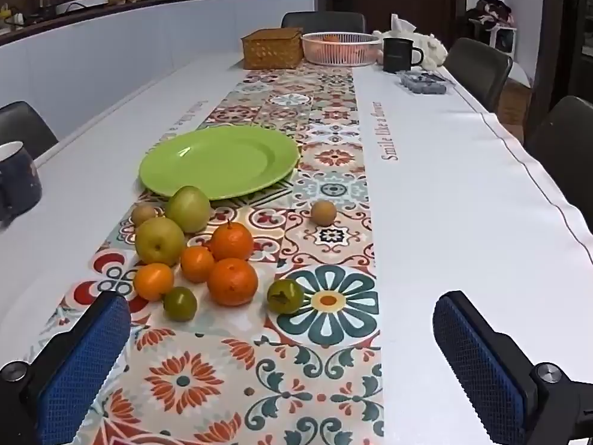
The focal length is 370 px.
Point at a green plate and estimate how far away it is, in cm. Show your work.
Position in the image: (228, 161)
Edges: (140, 175), (297, 149)
Size in pixels = sqrt((297 - 140)^2 + (175 - 149)^2) = 159 px
True size ≈ 21.8 cm
Depth = focal length * true size / size in pixels = 370 * 21.8 / 159 = 50.7 cm
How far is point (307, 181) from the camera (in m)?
0.477
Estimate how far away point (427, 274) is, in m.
0.319
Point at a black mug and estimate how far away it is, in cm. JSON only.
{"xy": [8, 172], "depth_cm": 40.0}
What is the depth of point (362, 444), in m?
0.188
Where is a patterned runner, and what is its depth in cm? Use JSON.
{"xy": [234, 429], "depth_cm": 20.2}
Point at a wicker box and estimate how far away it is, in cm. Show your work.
Position in the image: (271, 47)
Edges: (243, 50), (301, 47)
Size in pixels = sqrt((301 - 243)^2 + (50 - 47)^2) = 58 px
True size ≈ 17.1 cm
Depth = focal length * true size / size in pixels = 370 * 17.1 / 58 = 109.1 cm
